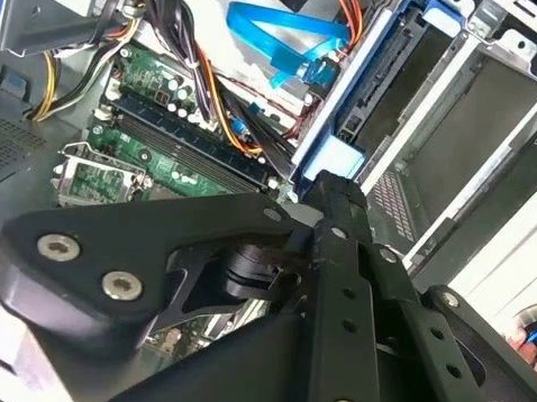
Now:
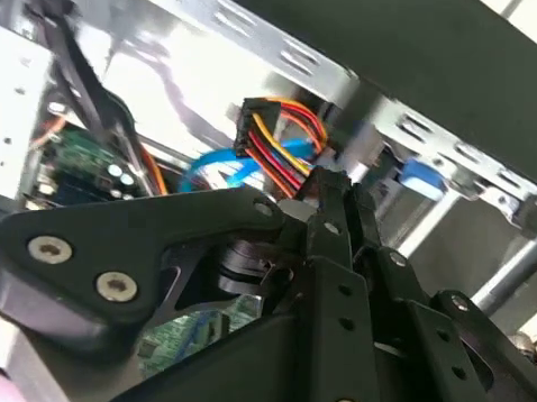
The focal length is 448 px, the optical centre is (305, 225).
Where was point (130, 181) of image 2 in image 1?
[185, 95]
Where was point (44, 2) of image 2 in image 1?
out of view
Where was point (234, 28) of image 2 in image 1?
out of view
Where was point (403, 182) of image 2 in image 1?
[425, 17]
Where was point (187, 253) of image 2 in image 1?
on the gripper
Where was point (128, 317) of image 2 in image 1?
on the gripper
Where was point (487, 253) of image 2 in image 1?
[510, 122]
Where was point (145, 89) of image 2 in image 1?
[205, 13]
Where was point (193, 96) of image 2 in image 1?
hidden
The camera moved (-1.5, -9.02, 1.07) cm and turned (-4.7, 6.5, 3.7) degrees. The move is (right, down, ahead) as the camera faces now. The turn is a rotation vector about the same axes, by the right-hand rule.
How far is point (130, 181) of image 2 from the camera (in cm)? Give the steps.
In image 1: (185, 95)
Lens distortion: small
Corrected for the turn = (185, 95) rotated by (4.7, -6.5, -3.7) degrees = (114, 58)
Shift in y = 58 − 181 = -123 px
Pixels from centre = 58 − 225 = -167 px
Depth = (focal length × move down − pixels from centre × move ahead) ÷ shift = (448 × (-9.02) − (-167) × 1.07) ÷ (-123) = (-4040.96 − (-178.69)) ÷ (-123) = -3862.27 ÷ (-123) = 31.4 cm
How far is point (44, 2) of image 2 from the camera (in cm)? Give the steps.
In image 1: out of view, so can't triangulate
Estimated depth ≈ 15.0 cm
